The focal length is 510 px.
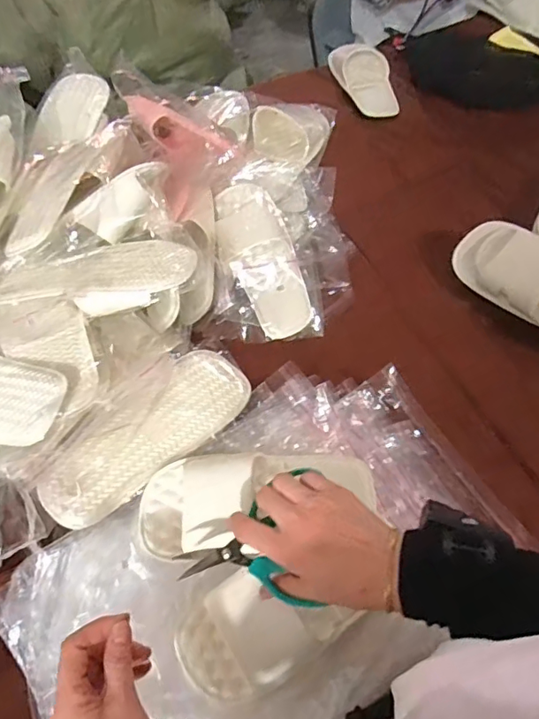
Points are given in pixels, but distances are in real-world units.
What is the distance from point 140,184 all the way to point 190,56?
0.94 m

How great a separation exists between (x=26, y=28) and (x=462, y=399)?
1589 mm

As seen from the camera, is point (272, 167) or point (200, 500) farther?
point (272, 167)

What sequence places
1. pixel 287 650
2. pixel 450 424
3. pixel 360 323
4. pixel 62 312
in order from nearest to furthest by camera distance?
pixel 287 650
pixel 62 312
pixel 450 424
pixel 360 323

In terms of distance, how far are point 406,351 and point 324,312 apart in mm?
121

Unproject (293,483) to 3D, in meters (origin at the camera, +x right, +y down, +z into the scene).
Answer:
(0.020, 0.103, 0.428)

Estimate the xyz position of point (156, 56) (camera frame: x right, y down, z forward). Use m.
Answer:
(-0.289, -0.777, 1.322)

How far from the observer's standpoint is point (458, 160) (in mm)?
869

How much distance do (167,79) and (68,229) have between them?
0.96m

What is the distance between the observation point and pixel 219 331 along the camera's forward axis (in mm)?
695

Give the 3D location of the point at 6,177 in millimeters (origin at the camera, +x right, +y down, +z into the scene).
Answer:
(-333, -231, 653)

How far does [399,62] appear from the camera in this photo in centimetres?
105.7

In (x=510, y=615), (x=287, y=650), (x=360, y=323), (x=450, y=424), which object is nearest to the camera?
(x=510, y=615)

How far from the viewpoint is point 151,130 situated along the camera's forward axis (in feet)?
2.28

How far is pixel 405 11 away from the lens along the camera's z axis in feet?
4.19

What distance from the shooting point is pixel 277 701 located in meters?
0.46

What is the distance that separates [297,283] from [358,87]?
0.53m

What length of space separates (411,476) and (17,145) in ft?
2.14

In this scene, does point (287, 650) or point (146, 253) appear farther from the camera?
point (146, 253)

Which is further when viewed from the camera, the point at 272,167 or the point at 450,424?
the point at 272,167

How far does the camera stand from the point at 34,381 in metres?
0.50

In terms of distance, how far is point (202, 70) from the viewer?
134.4cm

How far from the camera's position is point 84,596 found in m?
0.50
